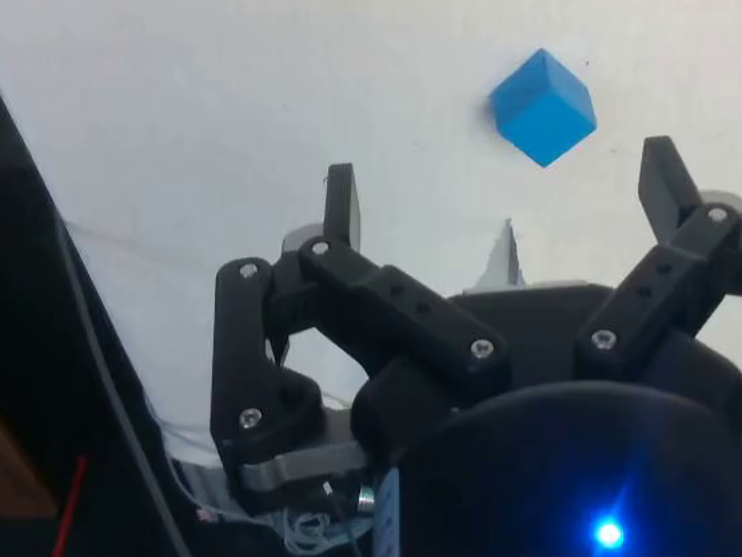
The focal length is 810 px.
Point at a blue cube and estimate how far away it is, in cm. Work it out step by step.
Pixel: (543, 106)
Edge pixels: (511, 74), (573, 145)
Size in pixels = √((573 − 511)² + (145 − 74)²) = 94 px
True size ≈ 6.8 cm
Distance from the camera = focal length × true size ÷ size in pixels = 810 × 6.8 ÷ 94 = 58.6 cm
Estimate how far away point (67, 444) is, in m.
1.17
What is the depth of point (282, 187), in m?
0.66
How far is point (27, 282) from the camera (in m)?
1.20
